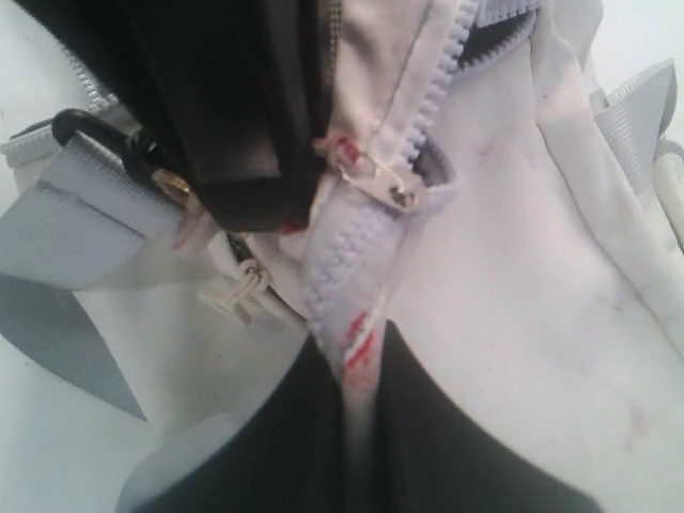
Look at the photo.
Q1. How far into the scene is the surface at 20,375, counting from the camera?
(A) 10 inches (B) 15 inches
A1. (A) 10 inches

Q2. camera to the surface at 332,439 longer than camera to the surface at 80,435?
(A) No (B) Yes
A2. (A) No

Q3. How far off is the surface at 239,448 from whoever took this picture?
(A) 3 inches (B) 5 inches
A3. (A) 3 inches

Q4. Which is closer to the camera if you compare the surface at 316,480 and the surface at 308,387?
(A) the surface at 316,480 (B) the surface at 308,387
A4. (A) the surface at 316,480

